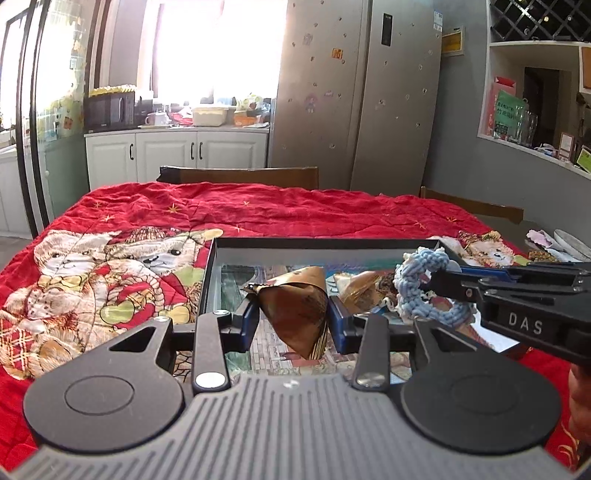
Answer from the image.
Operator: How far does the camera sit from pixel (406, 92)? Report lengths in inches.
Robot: Looks like 51 in.
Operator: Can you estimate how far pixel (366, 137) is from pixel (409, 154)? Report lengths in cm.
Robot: Around 29 cm.
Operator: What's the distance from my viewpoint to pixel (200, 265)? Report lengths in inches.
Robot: Roughly 13 in from the viewpoint.
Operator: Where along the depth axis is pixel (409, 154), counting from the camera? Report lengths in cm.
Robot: Estimated at 144 cm.
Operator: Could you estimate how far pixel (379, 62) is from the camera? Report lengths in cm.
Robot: Looks like 120 cm.
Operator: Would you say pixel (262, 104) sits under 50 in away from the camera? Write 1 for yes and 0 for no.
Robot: 0
